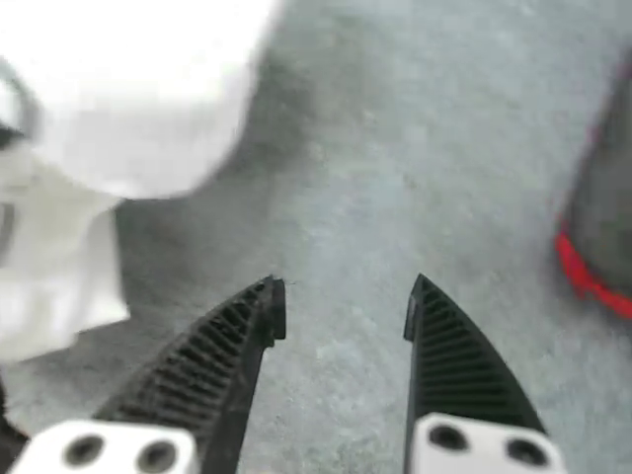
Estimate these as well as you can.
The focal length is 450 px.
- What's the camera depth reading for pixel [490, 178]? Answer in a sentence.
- I'd say 8.4 inches.
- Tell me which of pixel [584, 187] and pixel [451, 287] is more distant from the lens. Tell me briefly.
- Pixel [451, 287].
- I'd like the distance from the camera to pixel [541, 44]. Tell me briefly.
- Depth: 8.0 inches.
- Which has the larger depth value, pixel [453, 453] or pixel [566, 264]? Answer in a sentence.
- Pixel [566, 264] sits farther back.
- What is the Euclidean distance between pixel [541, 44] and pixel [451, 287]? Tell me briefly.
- ~4.7 inches
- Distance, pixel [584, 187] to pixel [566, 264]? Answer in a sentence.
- It's about 1.7 inches.
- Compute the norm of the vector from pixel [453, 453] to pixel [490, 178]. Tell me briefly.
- Approximately 6.5 inches.
